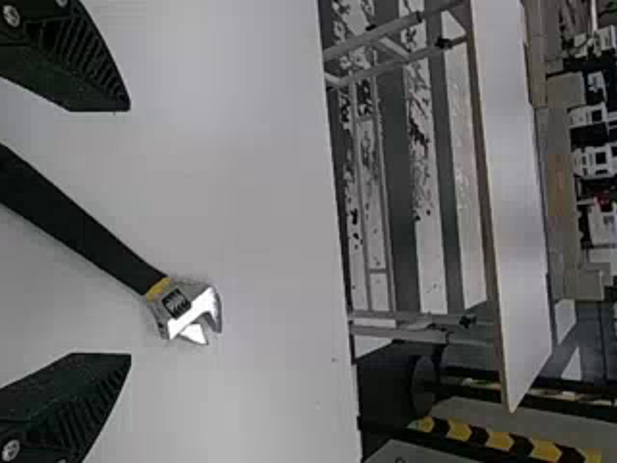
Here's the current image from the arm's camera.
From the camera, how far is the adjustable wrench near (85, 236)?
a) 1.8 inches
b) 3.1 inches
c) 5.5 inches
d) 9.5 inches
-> d)
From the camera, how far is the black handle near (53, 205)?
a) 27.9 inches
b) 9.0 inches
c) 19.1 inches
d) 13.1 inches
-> b)
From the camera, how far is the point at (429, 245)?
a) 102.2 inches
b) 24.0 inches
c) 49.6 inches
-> a)
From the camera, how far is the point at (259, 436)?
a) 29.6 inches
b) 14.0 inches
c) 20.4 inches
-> b)
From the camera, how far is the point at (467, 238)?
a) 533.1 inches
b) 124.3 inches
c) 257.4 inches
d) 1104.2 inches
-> b)
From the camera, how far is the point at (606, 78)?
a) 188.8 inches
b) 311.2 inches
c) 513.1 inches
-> b)
